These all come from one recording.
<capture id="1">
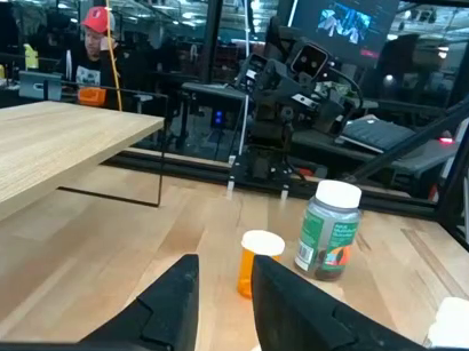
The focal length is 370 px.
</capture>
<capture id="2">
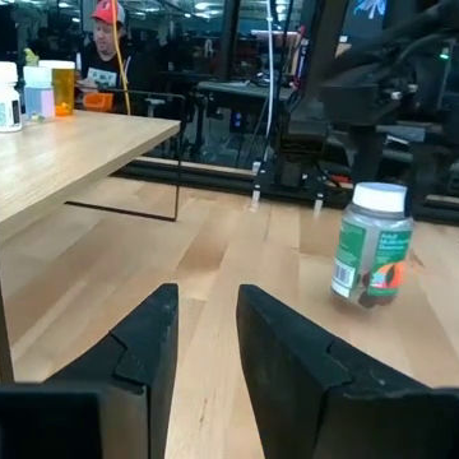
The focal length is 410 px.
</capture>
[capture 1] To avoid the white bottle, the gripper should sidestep left.
